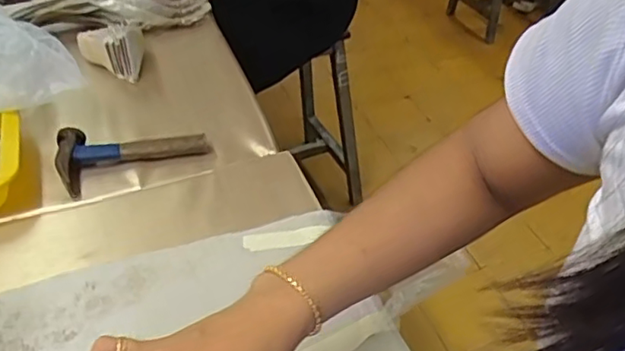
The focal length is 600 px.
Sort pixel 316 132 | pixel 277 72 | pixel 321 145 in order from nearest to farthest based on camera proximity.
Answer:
pixel 277 72, pixel 321 145, pixel 316 132

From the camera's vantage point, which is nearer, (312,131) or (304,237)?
(304,237)

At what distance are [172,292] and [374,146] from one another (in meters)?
1.377

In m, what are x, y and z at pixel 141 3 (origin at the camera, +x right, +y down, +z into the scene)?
(-0.252, -0.255, 0.882)

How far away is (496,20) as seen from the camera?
2299 mm

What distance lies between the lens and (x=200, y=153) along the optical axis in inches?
25.98

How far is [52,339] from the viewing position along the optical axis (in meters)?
0.470

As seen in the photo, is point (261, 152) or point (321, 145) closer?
point (261, 152)

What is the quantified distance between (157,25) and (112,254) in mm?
445

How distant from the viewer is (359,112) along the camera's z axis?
1.862 m

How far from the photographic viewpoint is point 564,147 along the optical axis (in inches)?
12.76

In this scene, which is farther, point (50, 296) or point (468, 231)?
point (50, 296)

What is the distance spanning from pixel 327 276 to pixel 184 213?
9.99 inches

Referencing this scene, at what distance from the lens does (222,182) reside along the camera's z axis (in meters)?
0.618

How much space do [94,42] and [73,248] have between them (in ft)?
1.080

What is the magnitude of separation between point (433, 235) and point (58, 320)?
0.308 metres

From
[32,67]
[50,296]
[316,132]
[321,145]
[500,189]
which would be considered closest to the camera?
[500,189]

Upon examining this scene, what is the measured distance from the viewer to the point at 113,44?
74.5 centimetres

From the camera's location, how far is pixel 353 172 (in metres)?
1.675

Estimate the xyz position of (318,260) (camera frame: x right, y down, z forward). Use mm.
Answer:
(4, 56, 391)

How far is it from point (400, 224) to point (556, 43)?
15.5 centimetres

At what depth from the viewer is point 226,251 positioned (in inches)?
21.17

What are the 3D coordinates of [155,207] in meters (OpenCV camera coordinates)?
(-0.159, 0.032, 0.604)
